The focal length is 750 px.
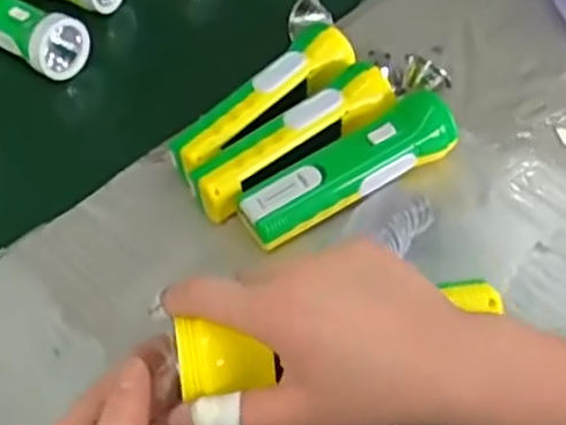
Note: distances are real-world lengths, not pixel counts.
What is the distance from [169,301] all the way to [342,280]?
0.08 meters

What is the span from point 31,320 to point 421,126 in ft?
0.98

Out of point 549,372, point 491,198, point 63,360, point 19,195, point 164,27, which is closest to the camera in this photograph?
point 549,372

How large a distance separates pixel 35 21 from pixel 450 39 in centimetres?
35.8

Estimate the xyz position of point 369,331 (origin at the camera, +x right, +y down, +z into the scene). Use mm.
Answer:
(37, 51, 320)

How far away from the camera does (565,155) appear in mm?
563

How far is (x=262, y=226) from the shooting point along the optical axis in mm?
502

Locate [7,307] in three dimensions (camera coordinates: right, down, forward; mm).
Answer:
(-186, 64, 500)

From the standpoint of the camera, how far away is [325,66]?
57.5cm

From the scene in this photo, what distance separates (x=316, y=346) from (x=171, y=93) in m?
0.50

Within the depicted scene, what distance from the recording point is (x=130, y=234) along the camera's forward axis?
53.2 centimetres

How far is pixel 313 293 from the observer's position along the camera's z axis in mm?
342

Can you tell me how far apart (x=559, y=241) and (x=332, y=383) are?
261 mm

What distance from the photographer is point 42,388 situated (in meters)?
0.46

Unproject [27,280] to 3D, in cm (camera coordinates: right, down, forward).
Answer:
(-17.7, 4.7, 51.1)

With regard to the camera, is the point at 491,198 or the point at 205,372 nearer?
the point at 205,372

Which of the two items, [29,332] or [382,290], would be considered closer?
[382,290]

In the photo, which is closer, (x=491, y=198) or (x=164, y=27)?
(x=491, y=198)

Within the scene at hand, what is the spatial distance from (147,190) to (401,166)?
186 mm

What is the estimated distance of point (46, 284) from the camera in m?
0.51

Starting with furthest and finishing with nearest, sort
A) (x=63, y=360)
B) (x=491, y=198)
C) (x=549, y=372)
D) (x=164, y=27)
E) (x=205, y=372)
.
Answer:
1. (x=164, y=27)
2. (x=491, y=198)
3. (x=63, y=360)
4. (x=205, y=372)
5. (x=549, y=372)

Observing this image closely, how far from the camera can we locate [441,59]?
63.6cm

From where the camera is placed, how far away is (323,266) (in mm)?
349
